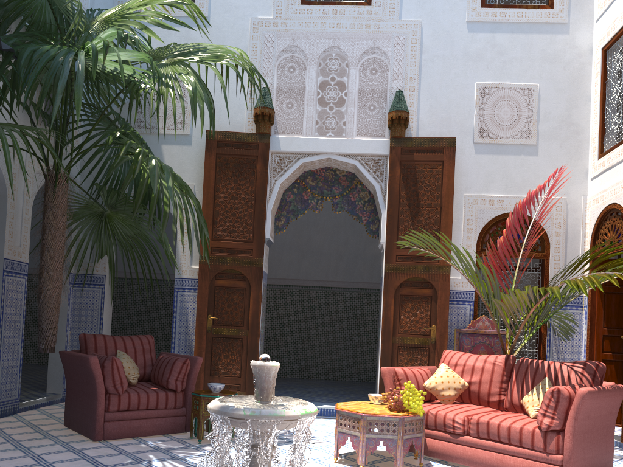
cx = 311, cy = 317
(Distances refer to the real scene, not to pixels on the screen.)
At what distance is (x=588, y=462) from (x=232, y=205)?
3.43 meters

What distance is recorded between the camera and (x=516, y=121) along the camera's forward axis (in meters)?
4.77

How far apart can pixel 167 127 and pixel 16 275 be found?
1.91 m

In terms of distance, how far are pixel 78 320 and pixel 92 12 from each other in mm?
2618

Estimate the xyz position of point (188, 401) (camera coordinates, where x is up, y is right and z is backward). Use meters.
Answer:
(-0.59, -0.86, -3.72)

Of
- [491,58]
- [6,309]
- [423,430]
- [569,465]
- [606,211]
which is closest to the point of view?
[569,465]

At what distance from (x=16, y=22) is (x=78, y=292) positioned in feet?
7.18

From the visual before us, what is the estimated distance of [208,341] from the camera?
476 cm

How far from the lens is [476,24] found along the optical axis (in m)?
4.82

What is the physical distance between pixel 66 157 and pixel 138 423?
8.63ft

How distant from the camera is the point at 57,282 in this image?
12.2 feet

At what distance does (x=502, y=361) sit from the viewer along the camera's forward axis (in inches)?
138

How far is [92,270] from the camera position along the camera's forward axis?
4933mm

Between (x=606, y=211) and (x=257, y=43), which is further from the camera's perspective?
(x=257, y=43)

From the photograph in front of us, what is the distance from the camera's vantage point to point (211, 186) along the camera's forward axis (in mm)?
4781

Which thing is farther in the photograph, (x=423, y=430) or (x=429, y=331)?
(x=429, y=331)

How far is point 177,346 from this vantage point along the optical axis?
192 inches

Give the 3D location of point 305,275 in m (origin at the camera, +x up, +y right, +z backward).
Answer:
(0.60, -0.09, -7.61)

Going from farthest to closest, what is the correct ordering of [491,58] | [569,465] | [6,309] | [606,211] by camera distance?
[491,58] > [606,211] > [6,309] > [569,465]

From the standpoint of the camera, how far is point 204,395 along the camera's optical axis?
3469 mm

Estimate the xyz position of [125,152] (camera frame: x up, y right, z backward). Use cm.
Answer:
(104, -117, -335)

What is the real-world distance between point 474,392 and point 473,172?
2.23 meters
